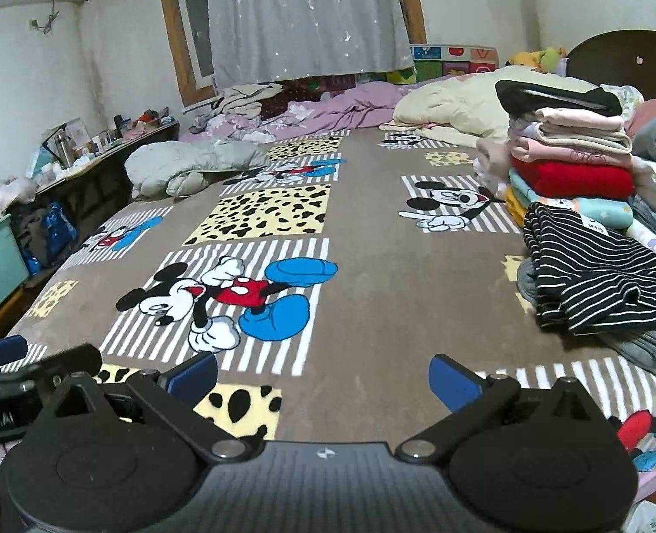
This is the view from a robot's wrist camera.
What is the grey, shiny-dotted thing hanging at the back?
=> It is a curtain.
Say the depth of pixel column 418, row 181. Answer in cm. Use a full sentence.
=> From the viewpoint of this photo, pixel column 418, row 181 is 72.9 centimeters away.
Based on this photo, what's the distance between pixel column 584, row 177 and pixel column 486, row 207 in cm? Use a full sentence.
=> A straight line from pixel column 584, row 177 to pixel column 486, row 207 would be 24.1 centimeters long.
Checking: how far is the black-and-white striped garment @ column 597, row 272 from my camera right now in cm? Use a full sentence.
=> The distance between the lens and the black-and-white striped garment @ column 597, row 272 is 27.0 centimeters.
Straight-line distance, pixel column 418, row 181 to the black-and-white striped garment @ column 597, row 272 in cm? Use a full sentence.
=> The Euclidean distance from pixel column 418, row 181 to the black-and-white striped garment @ column 597, row 272 measures 51.0 centimeters.
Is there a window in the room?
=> Yes, there is a window on the back wall.
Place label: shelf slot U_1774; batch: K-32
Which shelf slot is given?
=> U_1774
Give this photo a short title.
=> Folding laundry on the bed
